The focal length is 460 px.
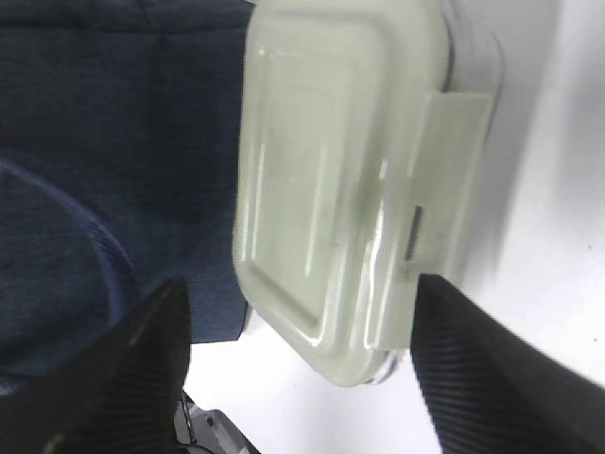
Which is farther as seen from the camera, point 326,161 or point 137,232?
point 137,232

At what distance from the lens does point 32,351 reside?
21.8 centimetres

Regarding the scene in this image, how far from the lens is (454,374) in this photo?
0.094 m

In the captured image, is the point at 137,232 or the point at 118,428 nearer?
the point at 118,428

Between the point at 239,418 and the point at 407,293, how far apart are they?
11.22 inches

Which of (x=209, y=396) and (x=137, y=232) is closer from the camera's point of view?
(x=137, y=232)

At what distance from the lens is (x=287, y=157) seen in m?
0.176

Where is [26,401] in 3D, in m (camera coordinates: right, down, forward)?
(-0.040, 0.028, 0.067)

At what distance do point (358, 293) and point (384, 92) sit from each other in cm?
6.5

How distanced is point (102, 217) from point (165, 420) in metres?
0.139

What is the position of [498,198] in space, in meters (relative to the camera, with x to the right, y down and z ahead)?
(0.072, -0.004, 0.173)

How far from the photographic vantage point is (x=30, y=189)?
201 millimetres

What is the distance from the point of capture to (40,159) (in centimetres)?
20.5

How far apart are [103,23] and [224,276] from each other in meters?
0.147

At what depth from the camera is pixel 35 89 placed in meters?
0.206

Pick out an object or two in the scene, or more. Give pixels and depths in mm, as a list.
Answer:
- lunch box (340, 181): 153 mm

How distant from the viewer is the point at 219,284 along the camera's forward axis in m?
0.274

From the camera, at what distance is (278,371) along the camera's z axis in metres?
0.321
